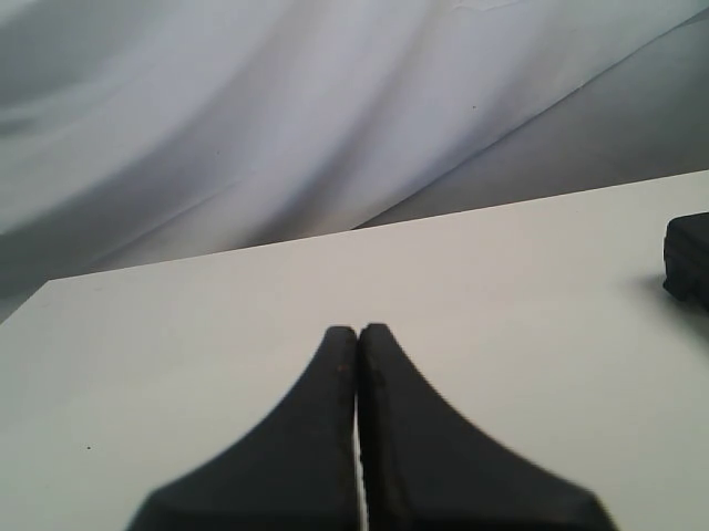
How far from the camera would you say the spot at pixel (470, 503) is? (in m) The spot at pixel (470, 503) sits about 0.053m away.
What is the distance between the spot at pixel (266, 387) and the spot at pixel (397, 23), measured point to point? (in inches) Looks like 25.0in.
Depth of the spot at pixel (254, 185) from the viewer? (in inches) I'd estimate 38.2in.
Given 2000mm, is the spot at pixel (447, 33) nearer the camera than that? Yep.
